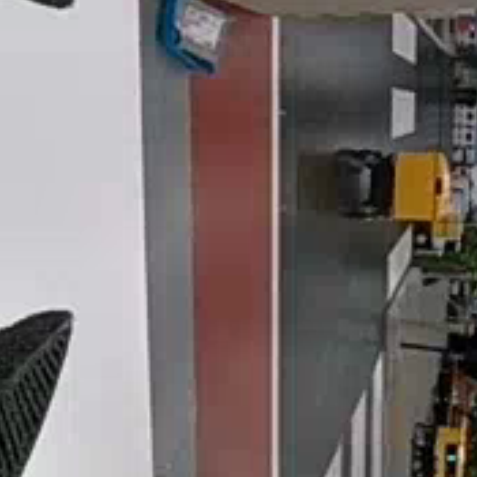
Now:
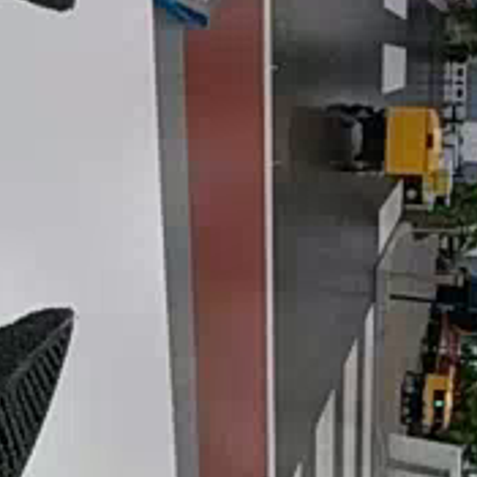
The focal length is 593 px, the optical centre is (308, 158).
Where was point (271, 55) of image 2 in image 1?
[278, 102]
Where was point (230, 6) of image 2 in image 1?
[237, 54]
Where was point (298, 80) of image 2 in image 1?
[306, 125]
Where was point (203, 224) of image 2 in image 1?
[207, 271]
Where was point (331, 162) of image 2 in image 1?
[338, 207]
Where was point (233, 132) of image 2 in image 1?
[239, 177]
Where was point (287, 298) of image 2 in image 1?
[293, 347]
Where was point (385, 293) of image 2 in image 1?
[395, 340]
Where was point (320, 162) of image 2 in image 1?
[327, 207]
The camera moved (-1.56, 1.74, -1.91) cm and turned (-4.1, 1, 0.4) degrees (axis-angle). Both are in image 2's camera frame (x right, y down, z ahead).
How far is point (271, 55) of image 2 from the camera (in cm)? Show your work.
Match in image 1: (278, 102)
Lens distortion: small
With the camera's turn undone = (278, 102) rotated by (4.1, -1, -0.4) degrees = (267, 59)
Shift in x = 267 - 271 = -4 px, too small to triangulate
Depth ~ 324.8 cm
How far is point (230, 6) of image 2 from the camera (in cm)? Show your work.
Match in image 1: (237, 54)
Lens distortion: small
With the camera's turn undone = (237, 54) rotated by (4.1, -1, -0.4) degrees = (224, 10)
Shift in x = 224 - 230 = -6 px, too small to triangulate
Depth ~ 267.5 cm
